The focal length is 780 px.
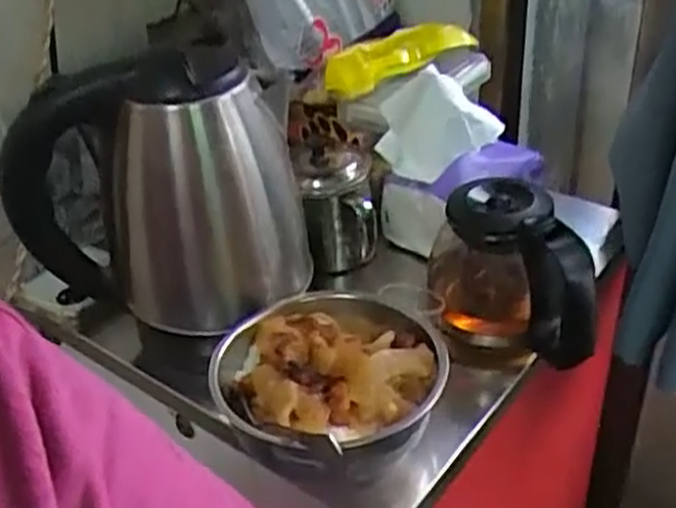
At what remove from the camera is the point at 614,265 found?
0.713 m

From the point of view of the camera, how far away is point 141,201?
1.887ft

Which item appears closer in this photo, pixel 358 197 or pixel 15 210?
pixel 15 210

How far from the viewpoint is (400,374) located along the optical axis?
0.529m

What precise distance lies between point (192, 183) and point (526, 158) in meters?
0.329

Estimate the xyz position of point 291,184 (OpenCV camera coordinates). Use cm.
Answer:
(-3.9, -5.9, 66.6)

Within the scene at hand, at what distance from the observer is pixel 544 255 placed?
0.560 meters

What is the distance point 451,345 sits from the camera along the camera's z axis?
0.621m

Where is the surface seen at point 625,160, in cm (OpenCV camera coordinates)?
(24.4, -8.0, 67.8)

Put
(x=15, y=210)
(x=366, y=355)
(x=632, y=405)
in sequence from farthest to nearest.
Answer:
(x=632, y=405) → (x=15, y=210) → (x=366, y=355)

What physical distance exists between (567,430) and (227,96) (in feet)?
1.653

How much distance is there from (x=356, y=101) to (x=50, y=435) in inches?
24.11

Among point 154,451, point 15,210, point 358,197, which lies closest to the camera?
point 154,451

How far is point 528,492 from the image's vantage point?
2.900 ft

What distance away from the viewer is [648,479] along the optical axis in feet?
4.605

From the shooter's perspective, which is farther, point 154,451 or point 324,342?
point 324,342

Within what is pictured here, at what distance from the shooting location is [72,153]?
0.740 m

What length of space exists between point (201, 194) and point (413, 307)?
0.182 meters

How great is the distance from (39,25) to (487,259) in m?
0.422

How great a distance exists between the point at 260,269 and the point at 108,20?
0.317 metres

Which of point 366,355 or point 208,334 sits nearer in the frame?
point 366,355

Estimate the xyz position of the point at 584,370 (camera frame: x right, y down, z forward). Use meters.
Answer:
(0.237, 0.112, 0.764)

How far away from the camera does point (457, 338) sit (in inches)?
24.33
